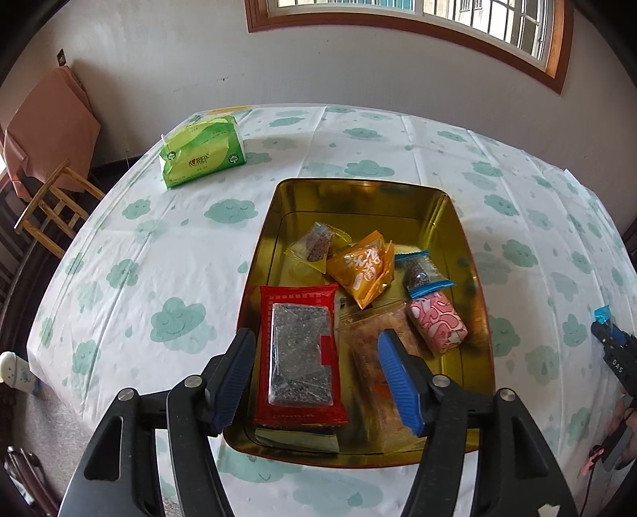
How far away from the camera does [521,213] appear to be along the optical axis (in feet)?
0.903

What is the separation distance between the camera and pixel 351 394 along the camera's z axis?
170mm

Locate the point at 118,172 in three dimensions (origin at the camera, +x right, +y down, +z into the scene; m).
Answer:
(-1.784, -0.883, 1.531)

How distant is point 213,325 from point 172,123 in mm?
1615

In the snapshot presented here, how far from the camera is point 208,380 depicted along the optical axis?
0.243 ft

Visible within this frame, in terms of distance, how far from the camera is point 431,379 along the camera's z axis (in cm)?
7.4

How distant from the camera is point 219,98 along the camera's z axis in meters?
1.024

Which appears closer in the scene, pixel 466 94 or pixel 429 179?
pixel 429 179

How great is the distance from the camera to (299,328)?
0.142 metres

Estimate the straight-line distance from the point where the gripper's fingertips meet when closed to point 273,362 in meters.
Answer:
0.031

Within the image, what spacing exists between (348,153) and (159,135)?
5.385 ft

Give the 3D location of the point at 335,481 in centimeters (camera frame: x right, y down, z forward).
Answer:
(1.4, 15.7, 13.2)

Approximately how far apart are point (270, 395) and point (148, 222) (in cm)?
30.2

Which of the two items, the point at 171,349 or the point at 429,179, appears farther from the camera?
the point at 429,179

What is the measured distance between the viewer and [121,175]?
4.976 ft

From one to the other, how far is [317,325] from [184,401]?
0.305 ft

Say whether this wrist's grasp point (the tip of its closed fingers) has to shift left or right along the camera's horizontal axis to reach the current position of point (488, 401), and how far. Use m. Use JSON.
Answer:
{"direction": "right", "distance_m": 0.060}

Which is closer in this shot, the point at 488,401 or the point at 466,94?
the point at 488,401

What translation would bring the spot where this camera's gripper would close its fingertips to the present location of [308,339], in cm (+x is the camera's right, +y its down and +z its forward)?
(-0.5, 0.5, 0.8)

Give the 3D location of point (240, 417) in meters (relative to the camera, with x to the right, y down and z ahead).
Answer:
(-0.052, 0.099, 0.138)

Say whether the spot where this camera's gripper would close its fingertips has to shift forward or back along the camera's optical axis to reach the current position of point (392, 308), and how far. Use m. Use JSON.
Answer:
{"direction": "forward", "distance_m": 0.035}

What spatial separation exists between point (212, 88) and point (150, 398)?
1.468m

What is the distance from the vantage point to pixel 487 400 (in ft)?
0.203

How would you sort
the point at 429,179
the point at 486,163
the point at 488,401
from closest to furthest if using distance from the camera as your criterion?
the point at 488,401 → the point at 429,179 → the point at 486,163

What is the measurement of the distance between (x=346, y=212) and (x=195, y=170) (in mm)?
233

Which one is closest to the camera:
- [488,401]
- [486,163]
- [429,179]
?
[488,401]

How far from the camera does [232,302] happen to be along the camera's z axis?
21.7 centimetres
